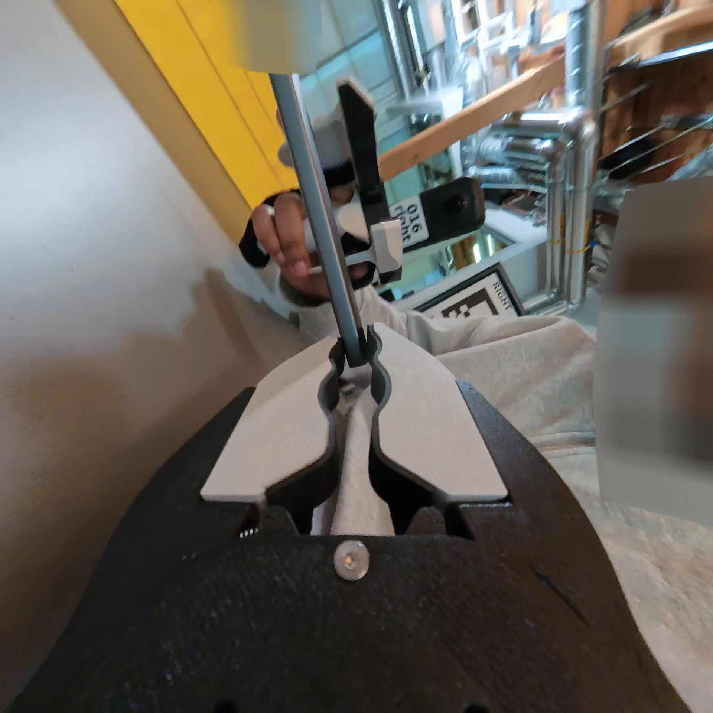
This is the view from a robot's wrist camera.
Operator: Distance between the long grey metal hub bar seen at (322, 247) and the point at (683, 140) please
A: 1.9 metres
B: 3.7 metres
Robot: B
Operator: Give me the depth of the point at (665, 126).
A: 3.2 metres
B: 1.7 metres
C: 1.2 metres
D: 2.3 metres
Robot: D
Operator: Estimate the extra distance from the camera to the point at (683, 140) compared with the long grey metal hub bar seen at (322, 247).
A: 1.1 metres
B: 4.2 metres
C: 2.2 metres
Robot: C
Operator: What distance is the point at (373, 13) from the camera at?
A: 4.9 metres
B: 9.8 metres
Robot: A
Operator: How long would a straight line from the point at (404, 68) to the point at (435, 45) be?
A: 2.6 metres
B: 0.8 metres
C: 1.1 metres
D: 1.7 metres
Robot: C
